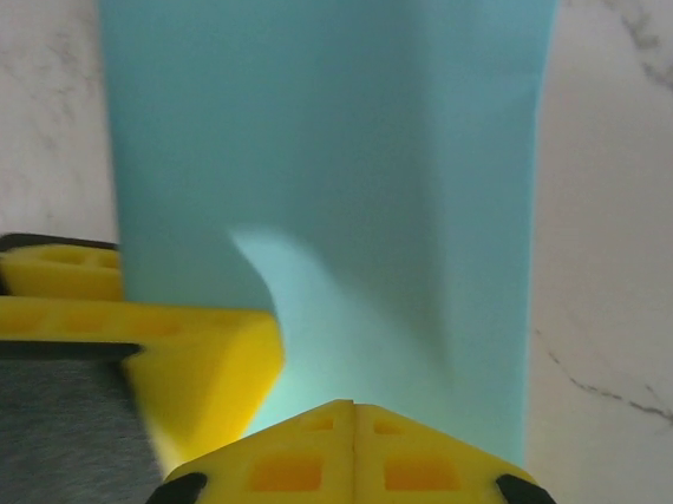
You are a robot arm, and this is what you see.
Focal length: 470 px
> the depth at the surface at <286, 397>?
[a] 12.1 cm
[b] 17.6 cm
a
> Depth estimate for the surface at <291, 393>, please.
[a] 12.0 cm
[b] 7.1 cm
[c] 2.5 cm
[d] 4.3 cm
a
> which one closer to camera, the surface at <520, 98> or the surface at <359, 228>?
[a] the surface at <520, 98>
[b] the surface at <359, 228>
a
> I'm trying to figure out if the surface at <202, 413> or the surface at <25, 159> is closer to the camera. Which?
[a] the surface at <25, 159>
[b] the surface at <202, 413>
b
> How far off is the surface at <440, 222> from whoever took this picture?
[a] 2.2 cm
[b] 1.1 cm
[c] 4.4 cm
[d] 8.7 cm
d
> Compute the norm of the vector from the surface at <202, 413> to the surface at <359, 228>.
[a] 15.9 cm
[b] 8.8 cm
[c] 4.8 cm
c
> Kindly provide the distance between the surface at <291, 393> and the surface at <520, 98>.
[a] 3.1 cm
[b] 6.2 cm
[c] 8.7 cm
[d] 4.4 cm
c
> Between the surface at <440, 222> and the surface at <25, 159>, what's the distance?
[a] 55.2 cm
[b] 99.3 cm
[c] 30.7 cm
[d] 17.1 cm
c
